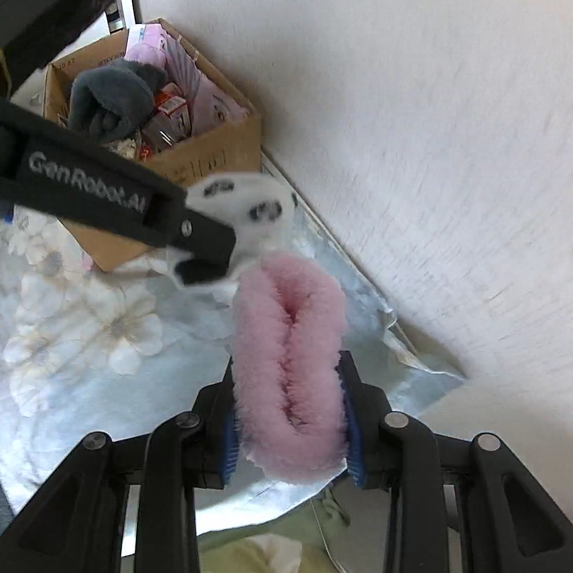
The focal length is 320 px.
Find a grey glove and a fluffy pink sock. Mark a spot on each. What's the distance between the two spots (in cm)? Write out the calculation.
Grey glove: pixel (97, 117), depth: about 22.2 cm
Fluffy pink sock: pixel (270, 394), depth: about 8.5 cm
Gap across the image: about 24.7 cm
Depth gap = 22.2 - 8.5 = 13.7 cm
Distance = sqrt(gap across the image^2 + depth gap^2) = sqrt(24.7^2 + 13.7^2) = 28.2 cm
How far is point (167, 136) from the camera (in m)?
0.250
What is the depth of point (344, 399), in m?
0.085
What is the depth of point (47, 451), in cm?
15.1
